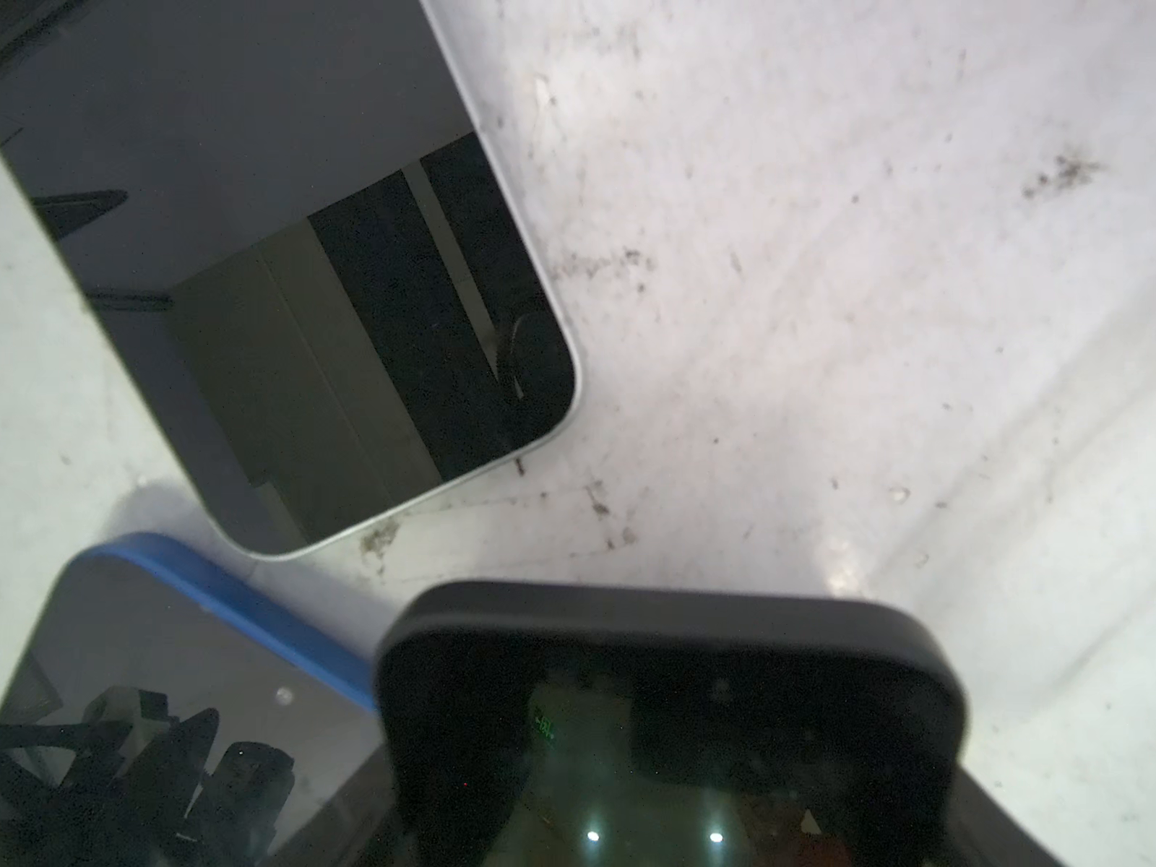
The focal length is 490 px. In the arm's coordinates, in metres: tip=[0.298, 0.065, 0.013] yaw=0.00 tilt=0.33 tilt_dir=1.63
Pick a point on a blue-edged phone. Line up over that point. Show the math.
Blue-edged phone: at (154, 675)
Where the gripper would land: (655, 690)
Error right in the picture ≈ -0.093 m
Error up in the picture ≈ 0.007 m
Picture right, in the arm's axes = (cos(yaw), sin(yaw)) = (cos(0.00), sin(0.00)) = (1.000, 0.000)
Picture up, in the arm's axes = (-sin(yaw), cos(yaw)) = (0.000, 1.000)
Move = error right × picture right + error up × picture up = -0.093 × (1.000, 0.000) + 0.007 × (0.000, 1.000) = (-0.093, 0.007) m
New position = tip + move = (0.298, 0.065) + (-0.093, 0.007) = (0.205, 0.072) m
Length of the move = √((-0.093)² + 0.007²) = 0.093 m
Lined up before the move (within 0.02 m)? 0.093 ≥ 0.02, so no
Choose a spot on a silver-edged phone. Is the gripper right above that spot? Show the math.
Silver-edged phone: at (303, 262)
Where the gripper would land: (655, 690)
Error right in the picture ≈ -0.060 m
Error up in the picture ≈ 0.077 m
Picture right, in the arm's axes = (cos(yaw), sin(yaw)) = (cos(0.00), sin(0.00)) = (1.000, 0.000)
Picture up, in the arm's axes = (-sin(yaw), cos(yaw)) = (0.000, 1.000)
Move = error right × picture right + error up × picture up = -0.060 × (1.000, 0.000) + 0.077 × (0.000, 1.000) = (-0.060, 0.077) m
New position = tip + move = (0.298, 0.065) + (-0.060, 0.077) = (0.238, 0.142) m
Length of the move = √((-0.060)² + 0.077²) = 0.098 m
Lined up (within 0.02 m)? 0.098 ≥ 0.02, so no
